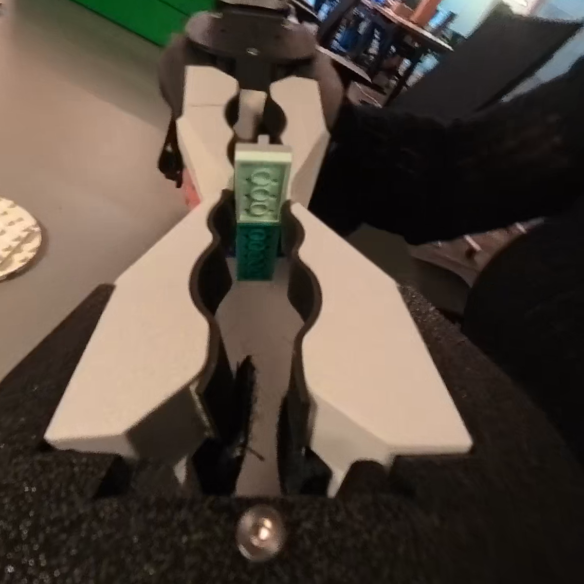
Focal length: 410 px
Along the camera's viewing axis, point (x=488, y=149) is 345 mm out.
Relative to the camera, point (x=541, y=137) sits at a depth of 321 mm.
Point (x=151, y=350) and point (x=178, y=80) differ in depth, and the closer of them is point (x=151, y=350).
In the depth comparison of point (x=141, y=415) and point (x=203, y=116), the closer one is point (x=141, y=415).
